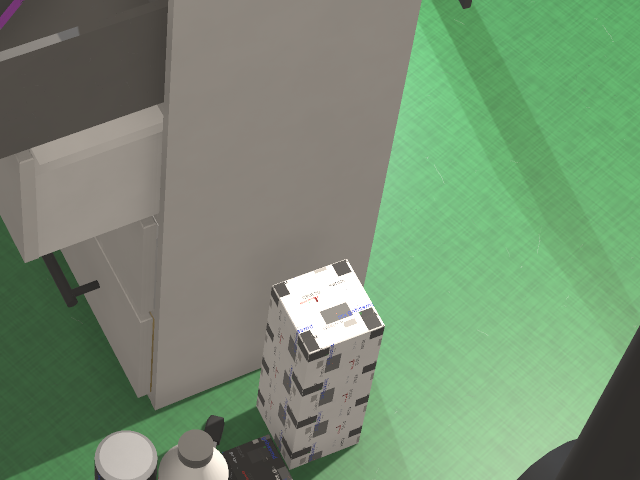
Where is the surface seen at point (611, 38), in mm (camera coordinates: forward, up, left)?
(2181, 219, -317)

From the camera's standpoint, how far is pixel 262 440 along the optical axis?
5.993 feet

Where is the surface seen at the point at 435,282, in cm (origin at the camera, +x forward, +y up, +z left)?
(198.4, -4.2, -11.4)

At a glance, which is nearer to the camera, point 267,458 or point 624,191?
point 267,458

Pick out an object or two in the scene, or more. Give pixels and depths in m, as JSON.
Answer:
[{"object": "box", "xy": [318, 362], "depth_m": 1.699}]

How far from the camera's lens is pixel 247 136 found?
1575 mm

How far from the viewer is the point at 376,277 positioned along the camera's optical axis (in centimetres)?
198.0

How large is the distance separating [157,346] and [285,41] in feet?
1.287

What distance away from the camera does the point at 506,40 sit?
216.6cm

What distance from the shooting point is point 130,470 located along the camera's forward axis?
1.689 meters

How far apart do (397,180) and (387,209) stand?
0.038 metres

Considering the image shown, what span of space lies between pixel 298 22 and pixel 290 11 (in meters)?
0.018

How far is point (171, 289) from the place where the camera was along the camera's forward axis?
1.709m

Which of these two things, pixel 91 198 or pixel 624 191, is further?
pixel 624 191

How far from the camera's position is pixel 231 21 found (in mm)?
1443

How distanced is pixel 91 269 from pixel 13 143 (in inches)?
16.18

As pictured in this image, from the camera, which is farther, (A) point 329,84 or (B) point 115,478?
(B) point 115,478

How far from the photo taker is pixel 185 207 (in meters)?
1.615
